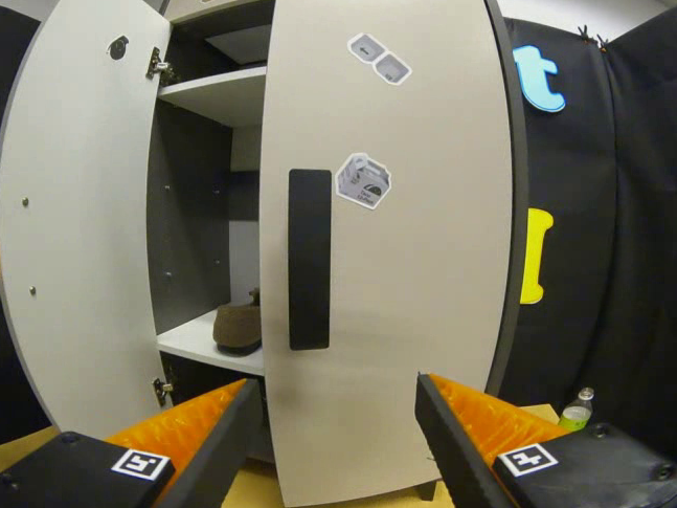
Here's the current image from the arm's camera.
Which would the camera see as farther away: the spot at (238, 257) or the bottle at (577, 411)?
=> The farther one is the spot at (238, 257).
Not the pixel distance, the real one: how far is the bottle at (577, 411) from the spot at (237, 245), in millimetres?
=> It's about 831 mm.
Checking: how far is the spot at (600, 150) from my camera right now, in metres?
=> It's roughly 0.753 m from the lens.
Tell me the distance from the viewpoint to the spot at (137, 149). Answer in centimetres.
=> The depth is 40.8 cm.
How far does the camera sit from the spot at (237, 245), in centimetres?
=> It's 72.5 cm away.
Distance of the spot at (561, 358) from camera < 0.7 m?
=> No
